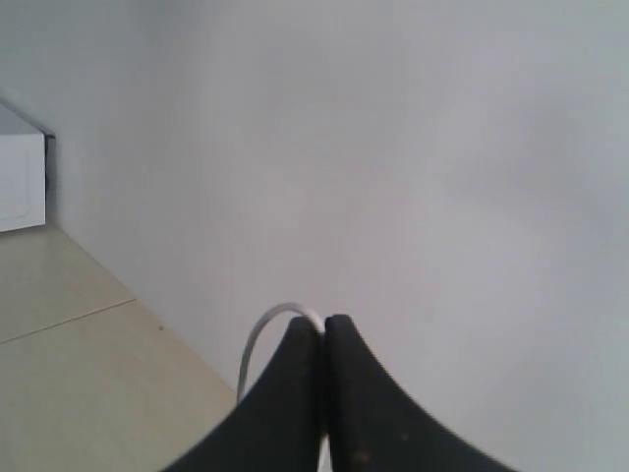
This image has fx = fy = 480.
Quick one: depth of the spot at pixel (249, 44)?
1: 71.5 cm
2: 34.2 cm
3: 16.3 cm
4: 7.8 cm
1: 71.5 cm
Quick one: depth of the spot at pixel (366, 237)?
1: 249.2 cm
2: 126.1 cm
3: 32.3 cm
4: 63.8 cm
4: 63.8 cm
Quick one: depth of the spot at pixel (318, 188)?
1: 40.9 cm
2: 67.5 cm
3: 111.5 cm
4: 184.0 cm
2: 67.5 cm
